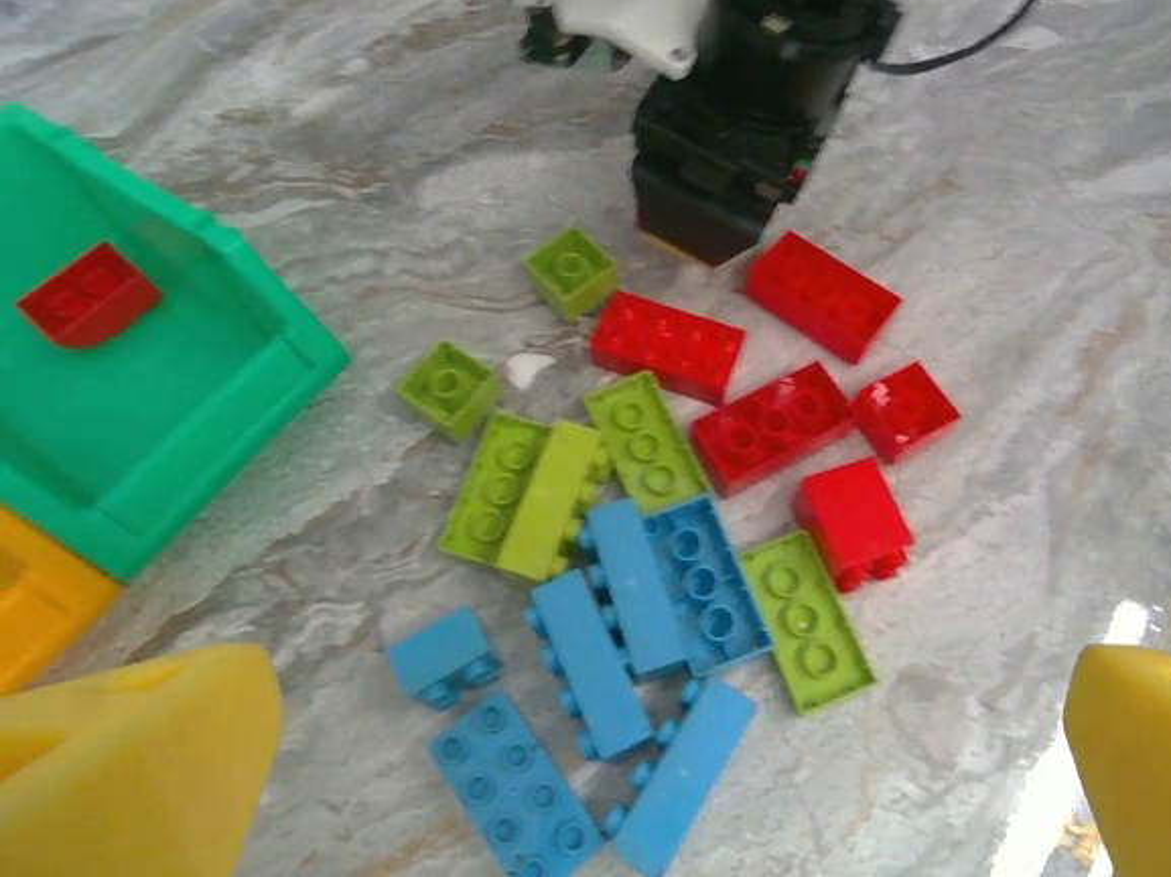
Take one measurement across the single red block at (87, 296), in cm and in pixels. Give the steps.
Real size: about 3.7 cm
Edge pixels: (67, 268), (115, 336)
Apparent size = sqrt((115 - 67)^2 + (336 - 268)^2) = 83 px
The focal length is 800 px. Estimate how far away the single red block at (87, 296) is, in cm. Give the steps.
Distance from the camera = focal length * real size / apparent size = 800 * 3.7 / 83 = 35.7 cm
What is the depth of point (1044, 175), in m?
0.422
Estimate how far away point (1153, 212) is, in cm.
41.0
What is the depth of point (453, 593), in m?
0.320
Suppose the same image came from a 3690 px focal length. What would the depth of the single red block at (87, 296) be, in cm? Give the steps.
Distance from the camera = focal length * real size / apparent size = 3690 * 3.7 / 83 = 164.5 cm
